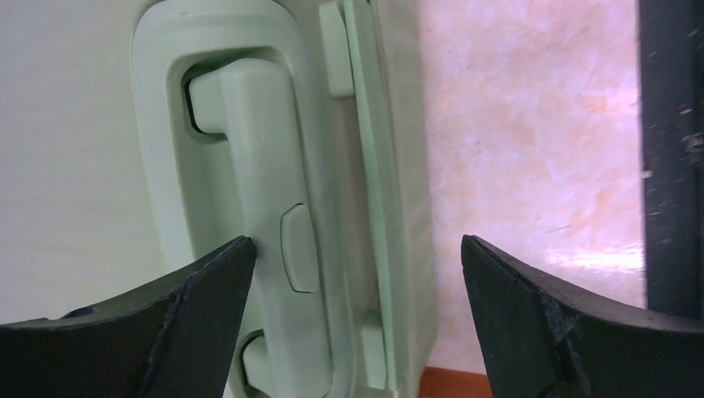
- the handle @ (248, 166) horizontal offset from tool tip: Left: 4.4 centimetres
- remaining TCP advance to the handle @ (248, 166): 2.2 centimetres
